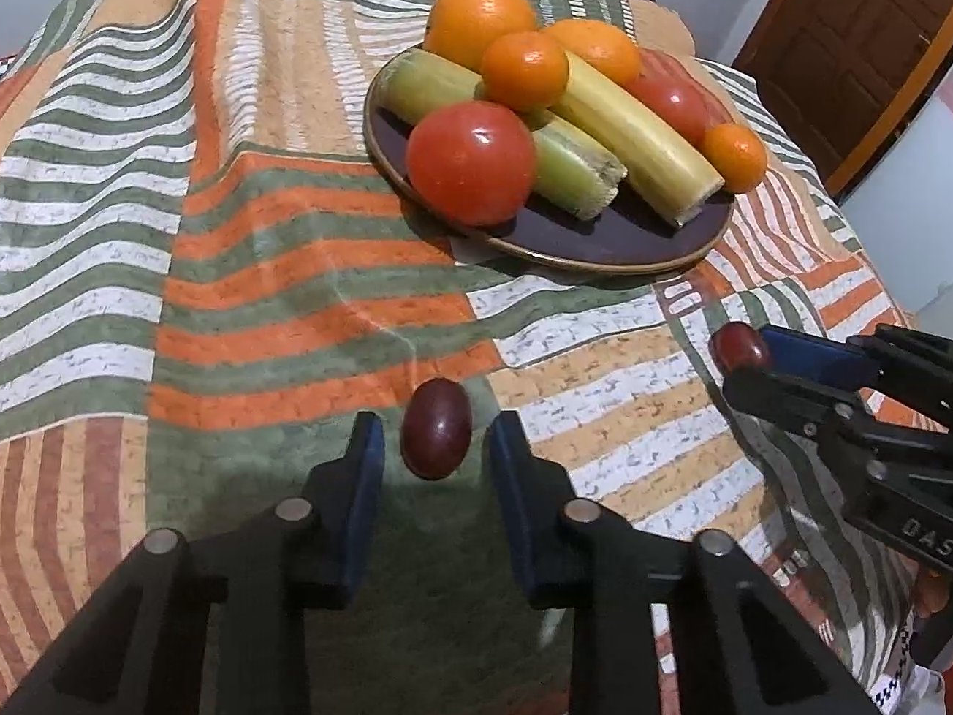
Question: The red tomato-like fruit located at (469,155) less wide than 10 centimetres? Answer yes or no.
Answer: Yes

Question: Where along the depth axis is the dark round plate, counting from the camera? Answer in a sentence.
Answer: The depth is 17.8 centimetres.

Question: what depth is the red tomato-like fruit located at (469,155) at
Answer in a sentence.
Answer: The red tomato-like fruit located at (469,155) sits about 13.7 centimetres away.

